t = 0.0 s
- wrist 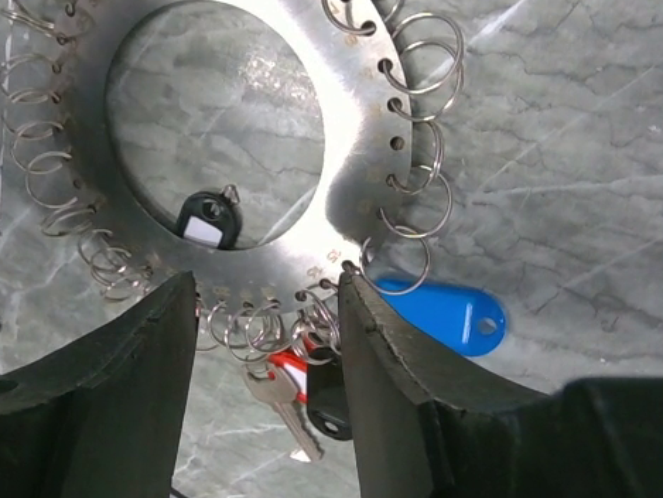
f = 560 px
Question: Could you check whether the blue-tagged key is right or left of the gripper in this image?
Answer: Right.

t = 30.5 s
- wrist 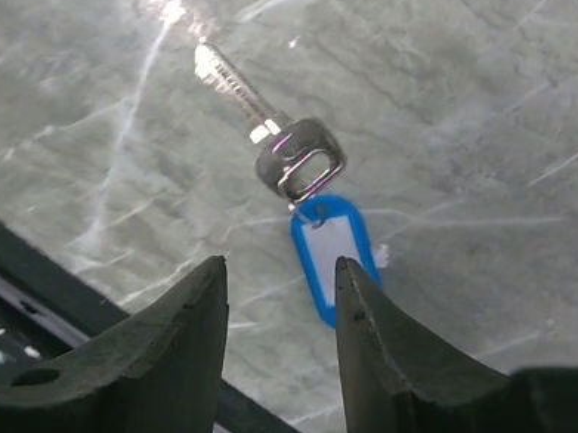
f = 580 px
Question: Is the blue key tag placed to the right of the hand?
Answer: Yes.

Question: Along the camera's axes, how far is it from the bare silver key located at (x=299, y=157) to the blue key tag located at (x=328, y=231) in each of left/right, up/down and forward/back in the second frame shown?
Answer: Right by 0.9 cm, down by 2.2 cm, forward by 0.7 cm.

